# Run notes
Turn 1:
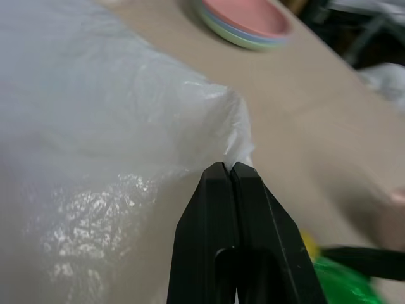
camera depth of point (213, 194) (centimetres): 6.9
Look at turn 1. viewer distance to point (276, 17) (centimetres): 48.0
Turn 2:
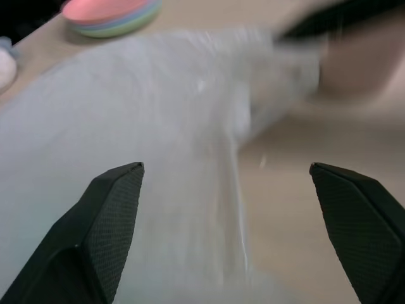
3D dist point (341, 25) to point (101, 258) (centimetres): 17.5
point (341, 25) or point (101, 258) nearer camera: point (101, 258)
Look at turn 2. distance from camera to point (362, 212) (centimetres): 6.9
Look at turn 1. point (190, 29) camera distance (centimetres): 41.4
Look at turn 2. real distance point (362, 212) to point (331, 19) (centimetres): 13.3
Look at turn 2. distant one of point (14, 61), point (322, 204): point (14, 61)
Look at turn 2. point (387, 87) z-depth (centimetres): 25.7
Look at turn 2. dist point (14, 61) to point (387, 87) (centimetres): 54.5
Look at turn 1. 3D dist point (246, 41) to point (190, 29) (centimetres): 9.6
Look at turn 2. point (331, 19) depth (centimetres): 15.1
